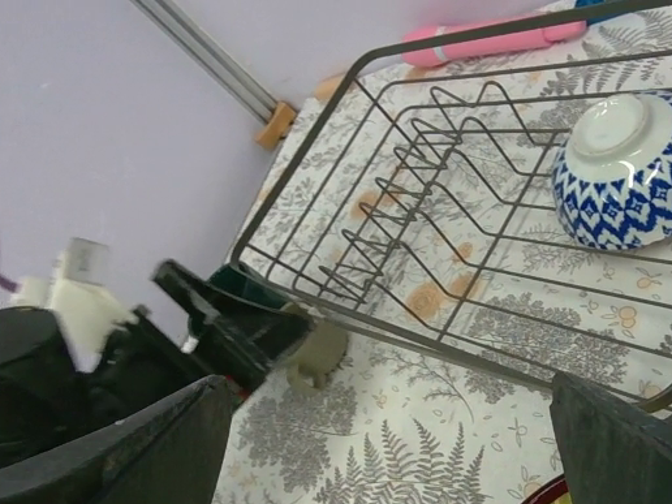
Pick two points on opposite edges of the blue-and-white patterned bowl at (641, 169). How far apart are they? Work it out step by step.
Real span: about 9.6 cm
Edge pixels: (604, 100), (670, 233)
Span in pixels = sqrt((670 - 604)^2 + (233 - 100)^2) = 148 px
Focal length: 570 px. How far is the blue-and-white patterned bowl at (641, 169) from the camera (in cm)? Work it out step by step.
Depth = focal length * real span / span in pixels = 570 * 9.6 / 148 = 37.0 cm
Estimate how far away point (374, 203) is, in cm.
62.2
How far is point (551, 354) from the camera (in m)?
0.40
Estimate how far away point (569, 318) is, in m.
0.40
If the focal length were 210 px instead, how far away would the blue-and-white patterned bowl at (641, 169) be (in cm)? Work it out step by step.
Depth = focal length * real span / span in pixels = 210 * 9.6 / 148 = 13.6 cm
